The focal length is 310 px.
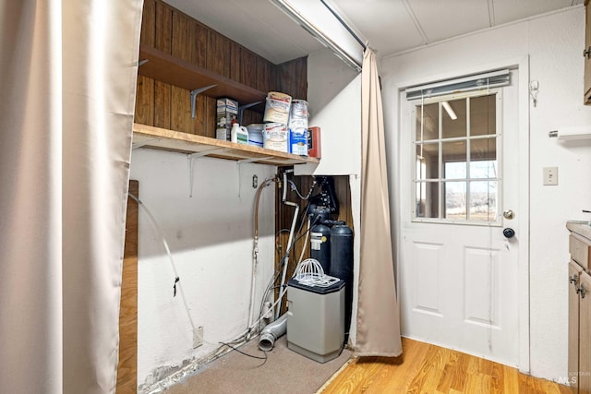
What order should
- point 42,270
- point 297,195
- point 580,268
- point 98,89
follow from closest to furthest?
point 42,270 < point 98,89 < point 580,268 < point 297,195

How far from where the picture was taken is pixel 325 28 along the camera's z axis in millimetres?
1699

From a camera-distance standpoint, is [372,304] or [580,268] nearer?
[580,268]

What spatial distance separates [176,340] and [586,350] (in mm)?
2101

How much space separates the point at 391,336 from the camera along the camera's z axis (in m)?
2.03

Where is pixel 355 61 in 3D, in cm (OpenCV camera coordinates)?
(40, -90, 203)

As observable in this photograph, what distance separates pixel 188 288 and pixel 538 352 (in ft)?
7.28

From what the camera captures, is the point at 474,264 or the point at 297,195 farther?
the point at 297,195

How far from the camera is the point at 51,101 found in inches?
23.5

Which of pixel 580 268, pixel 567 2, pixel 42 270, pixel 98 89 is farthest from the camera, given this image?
pixel 567 2

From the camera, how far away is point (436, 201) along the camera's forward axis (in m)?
2.30

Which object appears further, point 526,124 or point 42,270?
point 526,124

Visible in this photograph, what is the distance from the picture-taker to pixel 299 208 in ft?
8.71

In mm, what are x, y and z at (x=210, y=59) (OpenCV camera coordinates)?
(-579, -933, 2072)

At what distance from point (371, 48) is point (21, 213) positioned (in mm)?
2311

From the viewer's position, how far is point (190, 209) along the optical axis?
2002 mm

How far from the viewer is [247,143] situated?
1.96 metres

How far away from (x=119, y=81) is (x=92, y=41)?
3.8 inches

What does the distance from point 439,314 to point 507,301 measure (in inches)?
17.9

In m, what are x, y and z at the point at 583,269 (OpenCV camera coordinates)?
(1.32, 0.33, 1.40)

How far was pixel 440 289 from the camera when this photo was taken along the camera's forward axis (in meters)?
2.27

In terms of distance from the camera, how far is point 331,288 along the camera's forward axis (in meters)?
2.06

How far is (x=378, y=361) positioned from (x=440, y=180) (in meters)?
1.36
